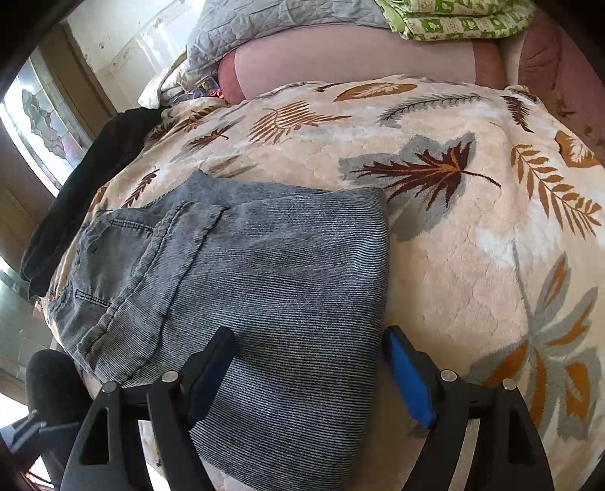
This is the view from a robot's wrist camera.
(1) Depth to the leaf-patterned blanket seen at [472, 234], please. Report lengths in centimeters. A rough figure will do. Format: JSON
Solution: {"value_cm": 13}
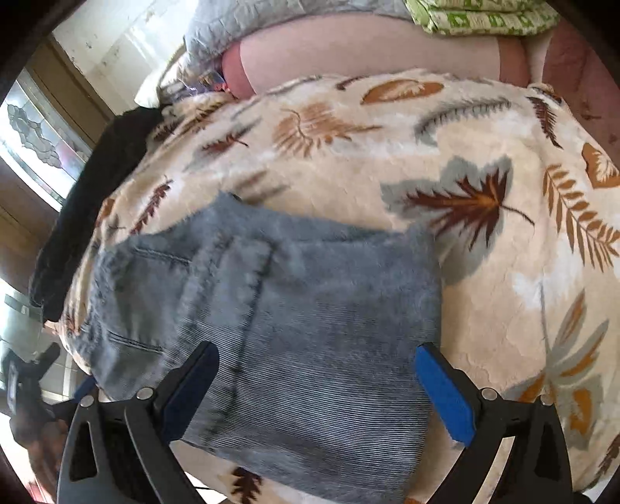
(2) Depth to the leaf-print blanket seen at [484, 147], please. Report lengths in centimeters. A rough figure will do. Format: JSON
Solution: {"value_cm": 19}
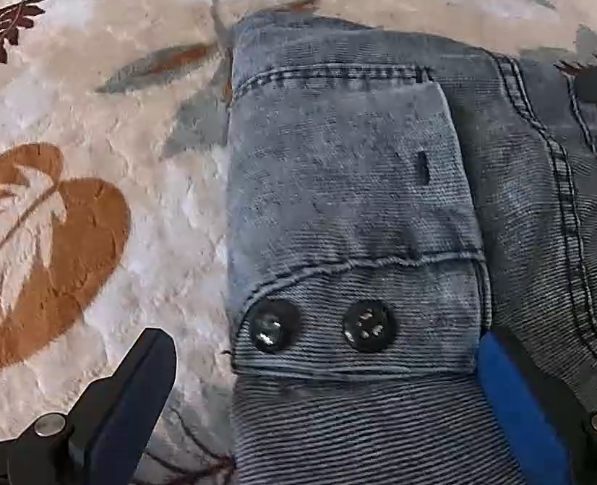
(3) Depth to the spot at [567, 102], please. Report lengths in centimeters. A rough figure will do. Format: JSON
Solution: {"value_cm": 17}
